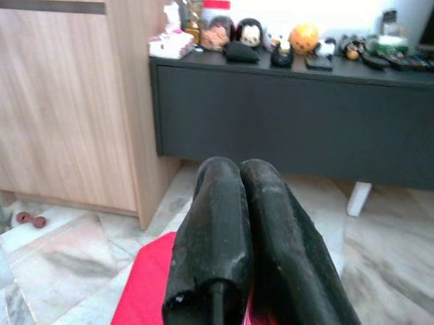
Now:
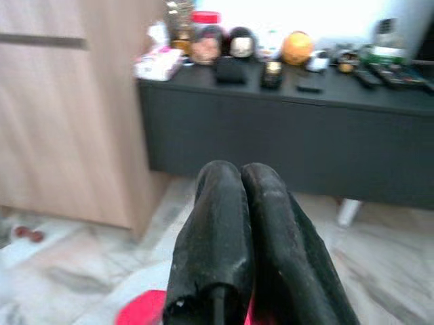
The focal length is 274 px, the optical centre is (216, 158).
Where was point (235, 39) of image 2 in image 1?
[245, 28]
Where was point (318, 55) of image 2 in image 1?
[326, 41]
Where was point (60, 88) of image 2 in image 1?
[76, 56]
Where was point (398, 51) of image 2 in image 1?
[403, 40]
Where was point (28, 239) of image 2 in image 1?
[30, 224]
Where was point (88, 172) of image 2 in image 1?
[97, 150]
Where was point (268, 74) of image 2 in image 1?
[278, 54]
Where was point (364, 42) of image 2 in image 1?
[370, 32]
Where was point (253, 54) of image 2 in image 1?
[261, 43]
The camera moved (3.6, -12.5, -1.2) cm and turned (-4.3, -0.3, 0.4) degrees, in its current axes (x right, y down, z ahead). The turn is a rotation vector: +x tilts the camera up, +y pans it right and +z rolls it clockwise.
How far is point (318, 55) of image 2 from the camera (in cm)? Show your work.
In image 1: (326, 41)
Lens distortion: small
Without the rotation = (326, 41) rotated by (4.3, 0.3, -0.4) degrees = (331, 15)
Disparity in y = 15 - 55 = -40 px
Pixels from centre = 15 - 158 = -143 px
Depth = (focal length × move down - pixels from centre × move ahead) / disparity = (274 × (-12.5) - (-143) × (-1.2)) / (-40) = (-3425 - 171.6) / (-40) = -3596.6 / (-40) = 89.9 cm
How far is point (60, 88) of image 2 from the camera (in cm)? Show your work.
In image 1: (76, 56)
Lens distortion: small
Without the rotation = (76, 56) rotated by (4.3, 0.3, -0.4) degrees = (73, 33)
Disparity in y = 33 - 88 = -55 px
Pixels from centre = 33 - 158 = -125 px
Depth = (focal length × move down - pixels from centre × move ahead) / disparity = (274 × (-12.5) - (-125) × (-1.2)) / (-55) = (-3425 - 150) / (-55) = -3575 / (-55) = 65.0 cm
